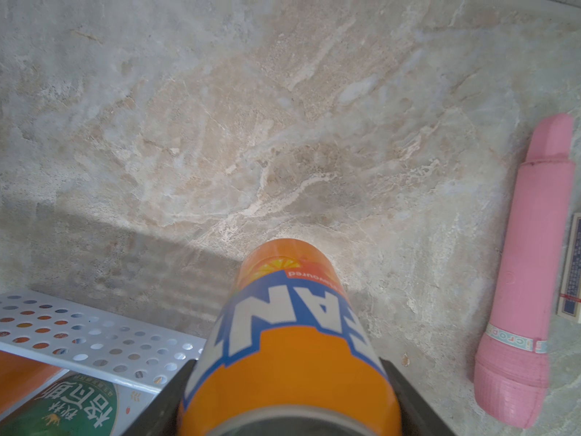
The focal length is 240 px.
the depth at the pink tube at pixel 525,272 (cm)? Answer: 19.5 cm or so.
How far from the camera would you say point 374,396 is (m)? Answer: Looks like 0.059 m.
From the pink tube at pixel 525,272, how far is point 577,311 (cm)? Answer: 6.8 cm
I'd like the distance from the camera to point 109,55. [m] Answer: Roughly 0.231 m from the viewpoint.
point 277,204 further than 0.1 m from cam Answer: Yes.
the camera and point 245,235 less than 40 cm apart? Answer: Yes.
